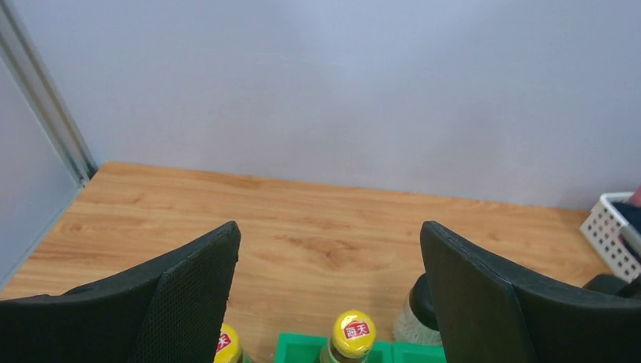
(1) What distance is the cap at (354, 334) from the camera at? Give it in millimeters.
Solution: About 250 millimeters.
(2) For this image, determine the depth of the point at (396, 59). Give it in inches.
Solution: About 18.3 inches.
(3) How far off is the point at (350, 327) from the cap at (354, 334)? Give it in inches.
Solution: About 0.2 inches.
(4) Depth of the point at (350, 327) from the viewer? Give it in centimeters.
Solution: About 25.4 centimeters.
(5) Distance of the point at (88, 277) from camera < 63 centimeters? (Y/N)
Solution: Y.
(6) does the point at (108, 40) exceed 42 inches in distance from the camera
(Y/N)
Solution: N.
